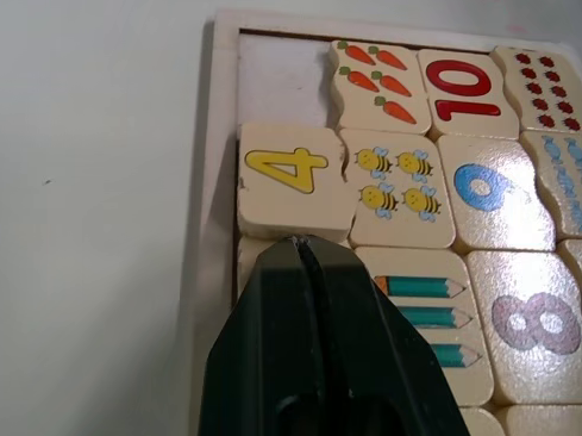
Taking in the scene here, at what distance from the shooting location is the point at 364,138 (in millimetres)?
131

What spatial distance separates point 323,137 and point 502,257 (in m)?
0.06

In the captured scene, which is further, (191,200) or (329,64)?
(329,64)

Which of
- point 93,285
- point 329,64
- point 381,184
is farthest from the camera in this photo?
point 329,64

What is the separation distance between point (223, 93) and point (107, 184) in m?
0.04

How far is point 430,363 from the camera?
0.221ft

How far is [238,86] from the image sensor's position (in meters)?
0.14

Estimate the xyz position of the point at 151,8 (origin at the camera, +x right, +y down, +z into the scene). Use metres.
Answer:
(-0.046, -0.069, 0.149)

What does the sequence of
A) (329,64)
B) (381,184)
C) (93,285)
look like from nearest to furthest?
(93,285) → (381,184) → (329,64)

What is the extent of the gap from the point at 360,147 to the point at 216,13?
0.07 meters

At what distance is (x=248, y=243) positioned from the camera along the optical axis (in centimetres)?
11.1

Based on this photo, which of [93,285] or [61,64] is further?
[61,64]

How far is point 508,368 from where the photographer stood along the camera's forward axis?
4.19 inches

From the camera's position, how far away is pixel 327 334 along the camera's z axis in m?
0.07

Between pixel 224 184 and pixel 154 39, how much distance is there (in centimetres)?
5.8

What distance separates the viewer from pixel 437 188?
0.416ft

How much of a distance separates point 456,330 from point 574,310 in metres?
0.03

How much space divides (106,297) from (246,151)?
4.9 cm

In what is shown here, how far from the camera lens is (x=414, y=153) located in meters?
0.13

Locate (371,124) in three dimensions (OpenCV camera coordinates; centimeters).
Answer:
(2.3, -2.7, 13.4)

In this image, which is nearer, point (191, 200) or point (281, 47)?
point (191, 200)

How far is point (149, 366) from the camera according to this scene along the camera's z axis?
97 mm

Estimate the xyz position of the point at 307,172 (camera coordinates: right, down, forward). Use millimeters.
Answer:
(4, -12, 119)
